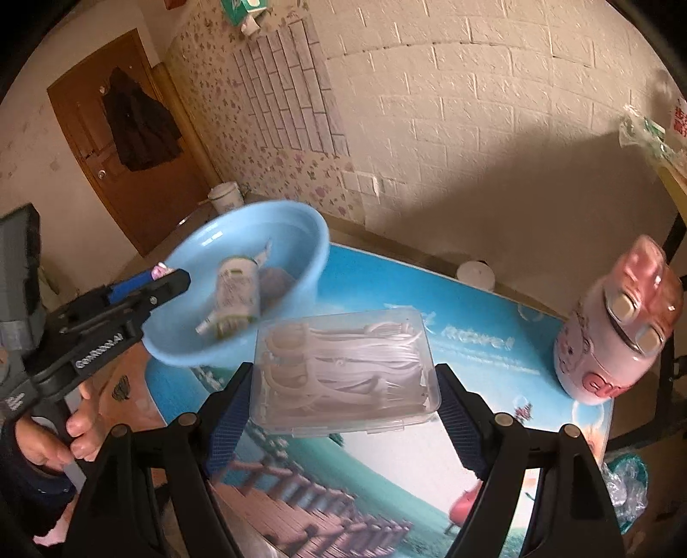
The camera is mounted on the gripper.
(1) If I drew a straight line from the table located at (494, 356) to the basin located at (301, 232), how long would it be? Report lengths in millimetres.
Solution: 268 mm
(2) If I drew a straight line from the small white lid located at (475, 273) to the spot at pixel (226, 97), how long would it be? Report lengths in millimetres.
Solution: 1519 mm
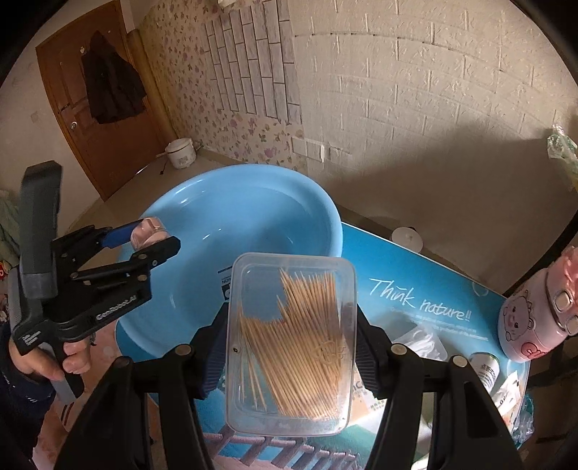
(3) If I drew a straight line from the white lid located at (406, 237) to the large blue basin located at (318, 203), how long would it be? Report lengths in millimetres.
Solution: 604 mm
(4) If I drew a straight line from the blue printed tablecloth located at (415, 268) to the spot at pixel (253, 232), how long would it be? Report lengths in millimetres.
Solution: 235 mm
